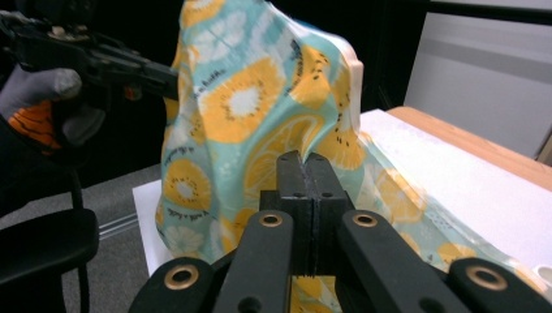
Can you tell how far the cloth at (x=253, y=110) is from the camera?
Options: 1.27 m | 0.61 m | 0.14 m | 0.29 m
0.14 m
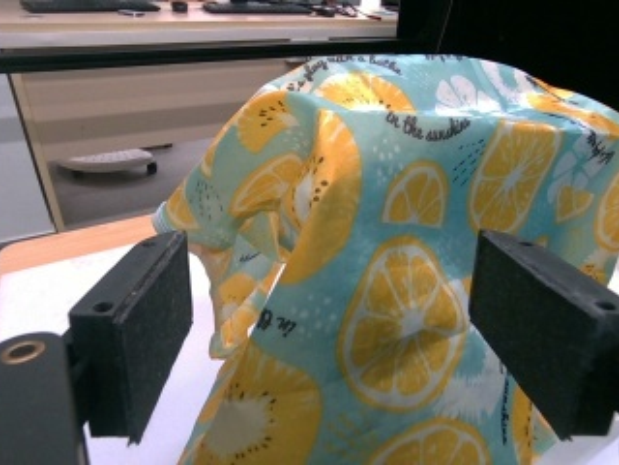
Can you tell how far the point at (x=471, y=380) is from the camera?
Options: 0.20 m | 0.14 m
0.14 m
